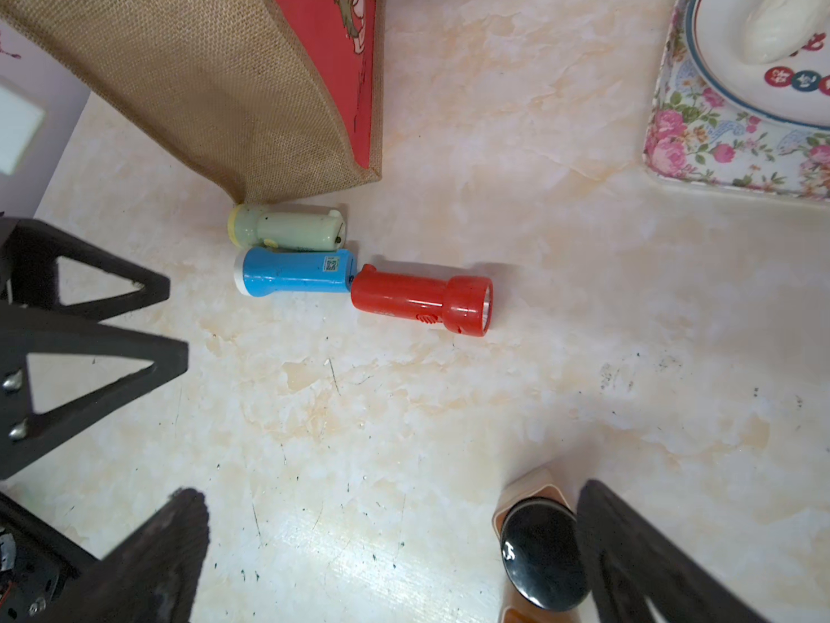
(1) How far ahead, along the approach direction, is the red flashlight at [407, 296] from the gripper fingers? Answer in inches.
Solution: Approx. 8.8 inches.
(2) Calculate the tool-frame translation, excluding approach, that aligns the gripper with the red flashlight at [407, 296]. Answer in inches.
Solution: The gripper should go 0.4 inches to the right and 2.3 inches down.
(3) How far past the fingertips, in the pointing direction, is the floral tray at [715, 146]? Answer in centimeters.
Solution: The floral tray at [715, 146]: 26.2 centimeters.
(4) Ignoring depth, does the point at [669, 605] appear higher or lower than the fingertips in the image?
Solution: In the image, the point at [669, 605] appears lower than the fingertips.
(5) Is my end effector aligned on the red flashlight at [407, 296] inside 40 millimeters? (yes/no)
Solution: no
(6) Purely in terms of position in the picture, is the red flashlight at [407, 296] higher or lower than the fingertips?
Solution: The red flashlight at [407, 296] is higher in the picture.
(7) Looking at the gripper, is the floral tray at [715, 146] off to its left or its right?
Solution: Right for the floral tray at [715, 146].
